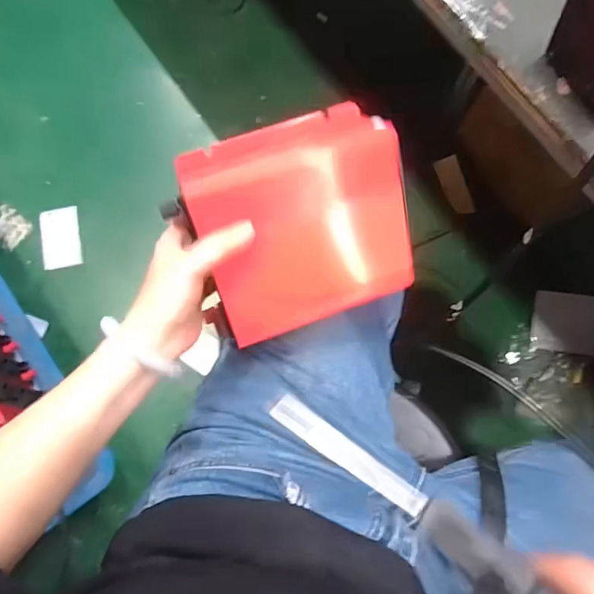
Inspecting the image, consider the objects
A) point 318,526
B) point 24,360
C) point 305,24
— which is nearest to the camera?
point 318,526

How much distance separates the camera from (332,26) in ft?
3.77

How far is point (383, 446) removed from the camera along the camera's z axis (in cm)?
44.7

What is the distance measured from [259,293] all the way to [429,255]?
0.76 metres

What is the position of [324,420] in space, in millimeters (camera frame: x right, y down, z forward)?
(26, 118, 432)

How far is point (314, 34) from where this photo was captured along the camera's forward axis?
1.17m

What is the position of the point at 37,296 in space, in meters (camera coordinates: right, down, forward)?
(-0.639, -0.001, 1.123)

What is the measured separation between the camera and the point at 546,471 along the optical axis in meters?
0.50

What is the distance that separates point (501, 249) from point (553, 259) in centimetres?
11.1

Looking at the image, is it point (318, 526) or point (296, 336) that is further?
point (296, 336)

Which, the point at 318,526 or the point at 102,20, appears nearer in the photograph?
the point at 318,526

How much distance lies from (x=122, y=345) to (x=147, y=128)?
88.7 cm

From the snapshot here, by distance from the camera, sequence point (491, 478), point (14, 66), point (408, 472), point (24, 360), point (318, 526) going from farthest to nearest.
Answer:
point (14, 66), point (24, 360), point (491, 478), point (408, 472), point (318, 526)

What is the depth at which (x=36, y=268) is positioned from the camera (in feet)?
3.68

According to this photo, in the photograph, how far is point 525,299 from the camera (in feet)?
3.41

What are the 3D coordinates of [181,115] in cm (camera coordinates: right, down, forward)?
(-28.2, -44.0, 110.5)

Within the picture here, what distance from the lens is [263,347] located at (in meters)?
0.45

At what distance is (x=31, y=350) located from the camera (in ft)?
3.08

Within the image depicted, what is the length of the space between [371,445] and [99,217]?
90.8 centimetres

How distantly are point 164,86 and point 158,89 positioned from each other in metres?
0.01

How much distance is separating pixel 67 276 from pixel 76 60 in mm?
508

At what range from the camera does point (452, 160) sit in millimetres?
1049
